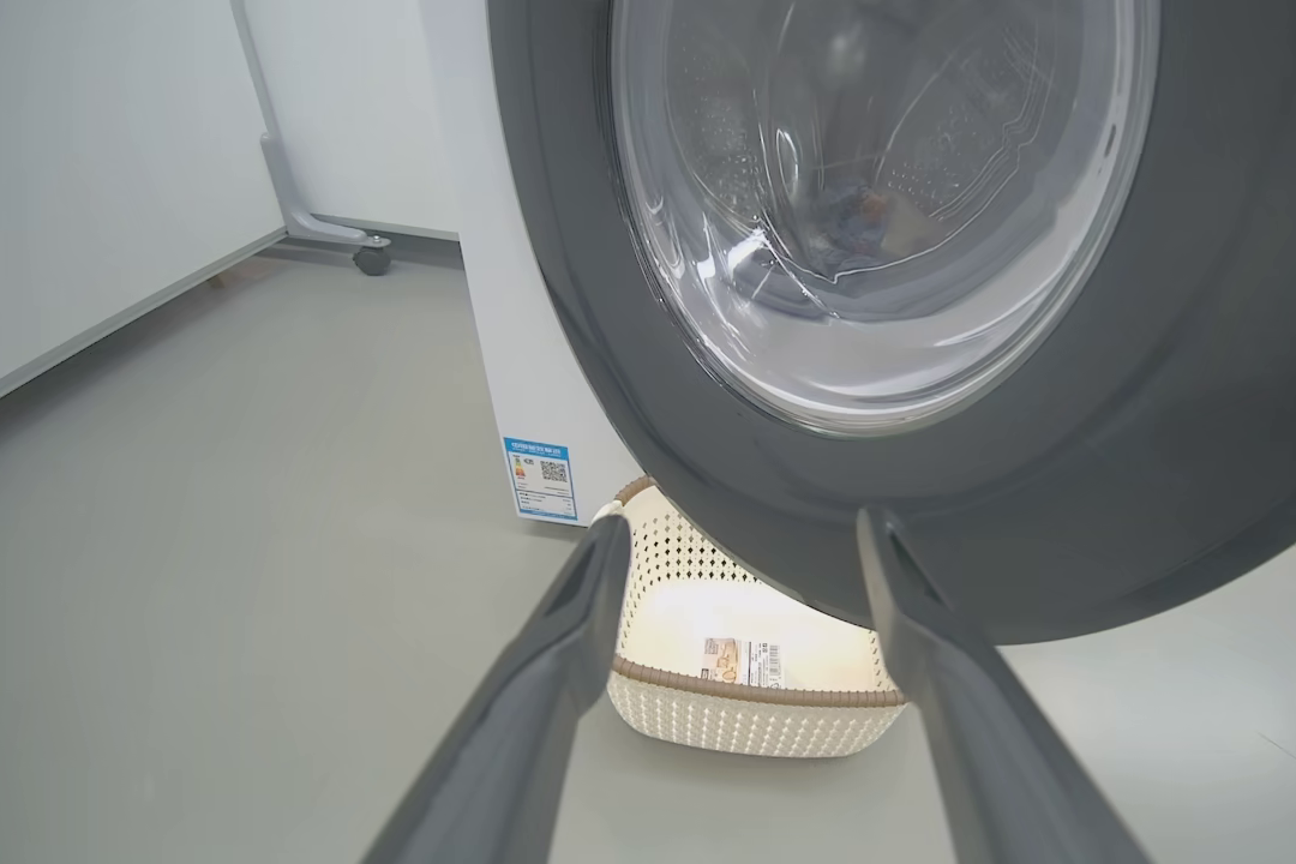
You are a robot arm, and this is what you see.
x, y, z in inches of the blue energy sticker relative to the camera (x right, y down, z forward)?
-7.5, 0.1, 21.8

